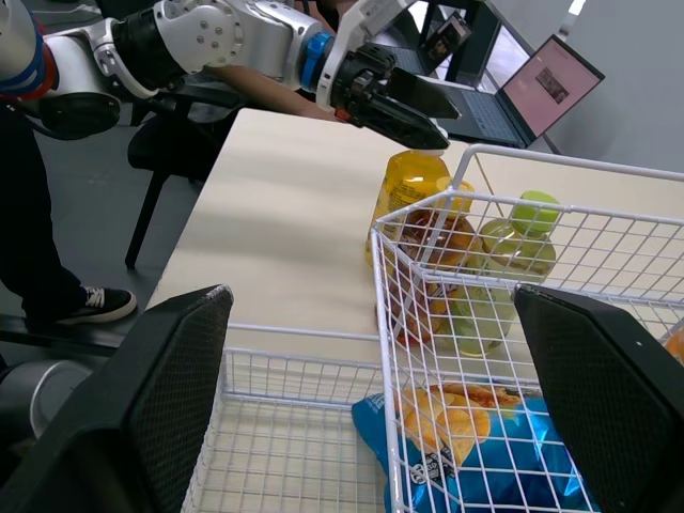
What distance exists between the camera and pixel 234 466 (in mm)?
284

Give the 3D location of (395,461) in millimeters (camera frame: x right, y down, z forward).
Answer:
(16, 63, 129)

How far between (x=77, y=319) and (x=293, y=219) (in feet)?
3.11

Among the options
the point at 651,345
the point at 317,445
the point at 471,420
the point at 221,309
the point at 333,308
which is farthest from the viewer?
the point at 333,308

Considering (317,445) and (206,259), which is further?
(206,259)

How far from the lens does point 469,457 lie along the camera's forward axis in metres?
0.23

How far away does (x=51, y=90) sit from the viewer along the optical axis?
328mm

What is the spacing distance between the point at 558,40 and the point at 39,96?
1.18m

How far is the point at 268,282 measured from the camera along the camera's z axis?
0.41 meters

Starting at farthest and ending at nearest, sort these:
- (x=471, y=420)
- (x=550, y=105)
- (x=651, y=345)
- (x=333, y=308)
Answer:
(x=550, y=105), (x=333, y=308), (x=471, y=420), (x=651, y=345)

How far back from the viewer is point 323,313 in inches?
15.54

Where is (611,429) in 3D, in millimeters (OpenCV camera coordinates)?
(44, 28, 68)

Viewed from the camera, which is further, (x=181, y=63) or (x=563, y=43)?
(x=563, y=43)

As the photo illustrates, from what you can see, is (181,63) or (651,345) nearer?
(651,345)

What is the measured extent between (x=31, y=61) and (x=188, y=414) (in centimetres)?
35.0

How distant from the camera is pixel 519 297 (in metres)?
0.10

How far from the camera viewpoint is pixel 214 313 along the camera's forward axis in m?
0.09

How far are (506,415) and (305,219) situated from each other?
32.0 centimetres

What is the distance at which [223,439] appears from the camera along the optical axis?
11.66 inches

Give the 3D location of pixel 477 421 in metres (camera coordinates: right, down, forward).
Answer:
(0.077, 0.094, 0.240)

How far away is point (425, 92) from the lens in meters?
0.39

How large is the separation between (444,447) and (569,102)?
3.110ft

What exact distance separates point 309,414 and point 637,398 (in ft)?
0.94
